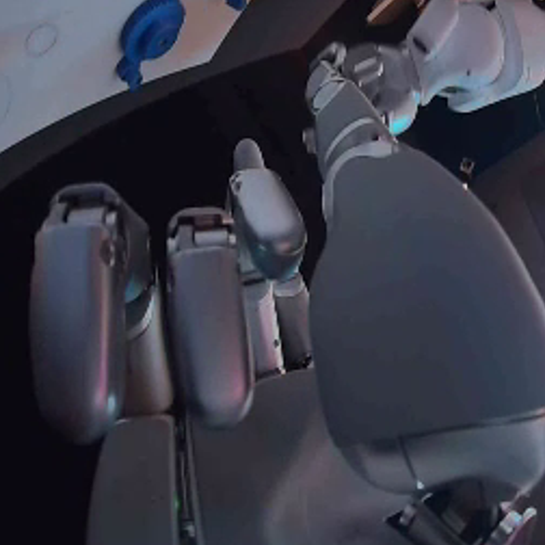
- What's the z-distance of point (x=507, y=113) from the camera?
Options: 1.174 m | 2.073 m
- 2.073 m
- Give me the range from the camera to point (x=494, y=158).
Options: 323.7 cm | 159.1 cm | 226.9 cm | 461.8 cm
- 226.9 cm
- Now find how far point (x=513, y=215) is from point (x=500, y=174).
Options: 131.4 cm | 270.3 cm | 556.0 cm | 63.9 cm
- 63.9 cm
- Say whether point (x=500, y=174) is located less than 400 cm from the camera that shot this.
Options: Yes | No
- Yes
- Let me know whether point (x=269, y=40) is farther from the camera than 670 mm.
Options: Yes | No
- No
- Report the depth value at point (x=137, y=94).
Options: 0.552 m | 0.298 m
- 0.298 m
